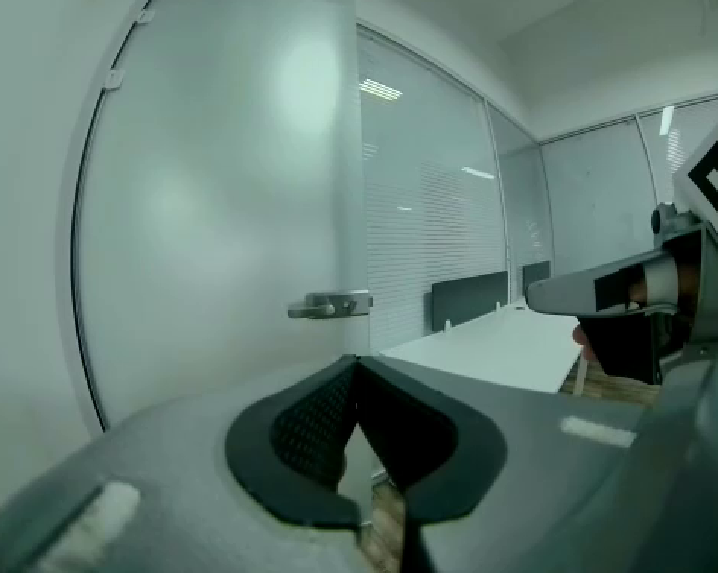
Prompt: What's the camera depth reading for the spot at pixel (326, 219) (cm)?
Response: Around 75.5 centimeters

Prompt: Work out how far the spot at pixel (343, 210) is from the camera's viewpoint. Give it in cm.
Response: Around 77.3 centimeters

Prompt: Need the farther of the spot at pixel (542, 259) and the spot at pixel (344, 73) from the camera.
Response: The spot at pixel (542, 259)

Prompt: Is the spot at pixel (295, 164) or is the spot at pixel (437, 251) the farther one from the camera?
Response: The spot at pixel (437, 251)

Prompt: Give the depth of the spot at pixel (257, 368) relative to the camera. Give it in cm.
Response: Around 68.0 centimeters

